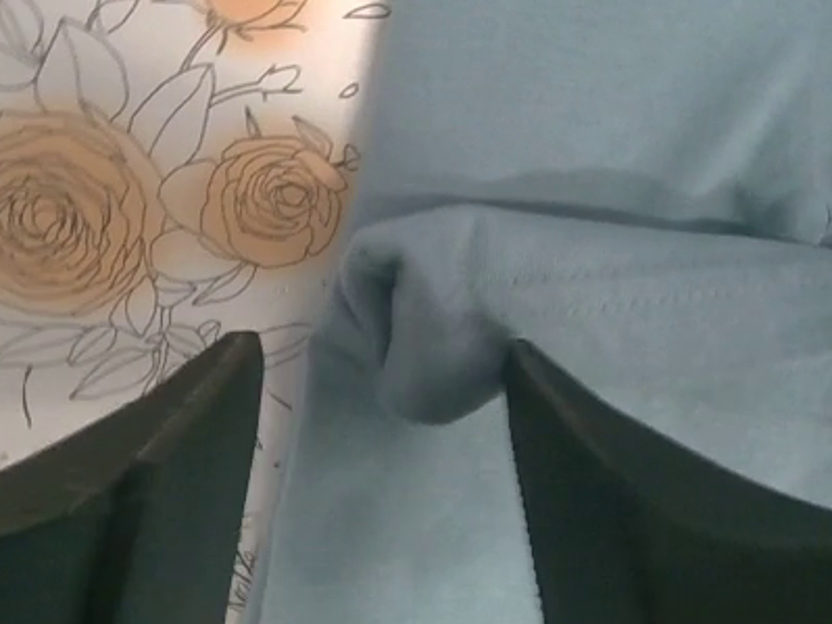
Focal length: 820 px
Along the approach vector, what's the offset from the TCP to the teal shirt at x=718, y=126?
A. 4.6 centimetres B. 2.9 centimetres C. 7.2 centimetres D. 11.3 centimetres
A.
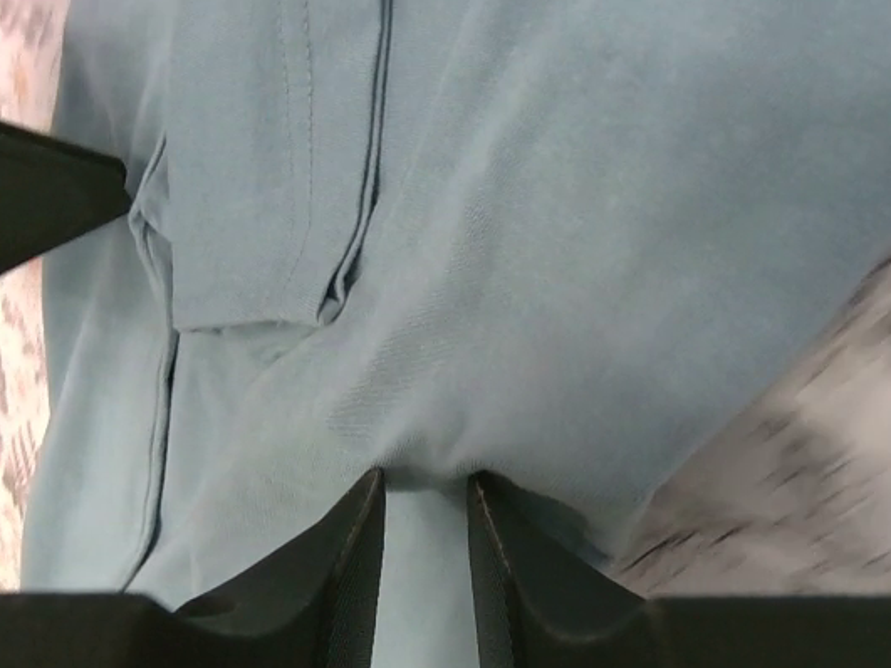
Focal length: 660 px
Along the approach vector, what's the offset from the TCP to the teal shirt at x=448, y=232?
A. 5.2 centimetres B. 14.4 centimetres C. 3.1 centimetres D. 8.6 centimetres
C.
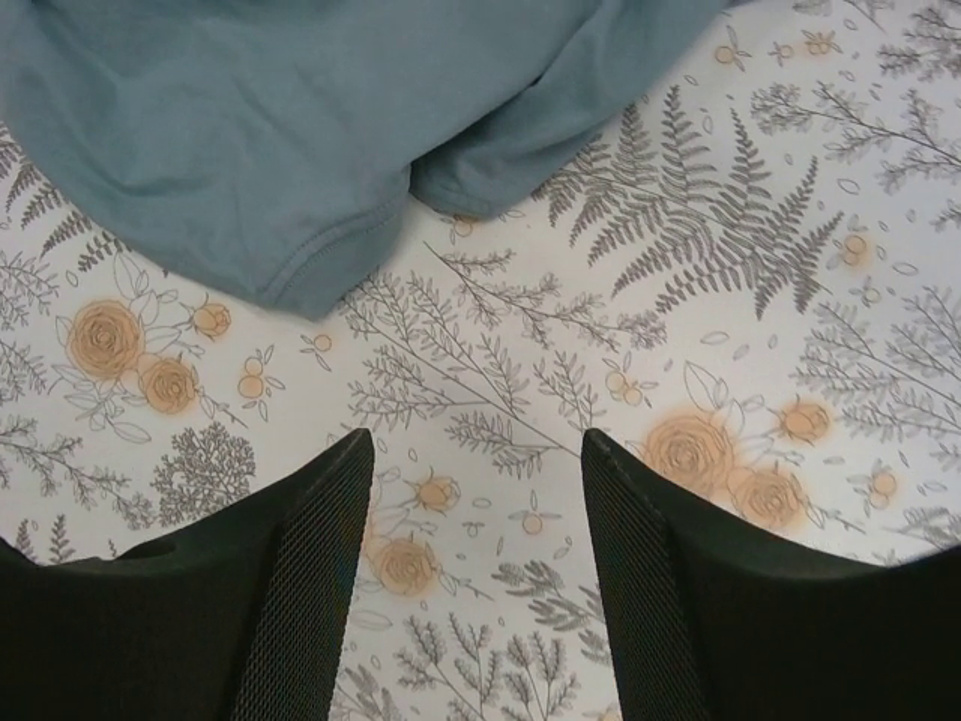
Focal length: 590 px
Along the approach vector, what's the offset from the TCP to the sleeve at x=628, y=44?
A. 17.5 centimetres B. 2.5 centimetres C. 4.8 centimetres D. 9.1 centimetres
A.
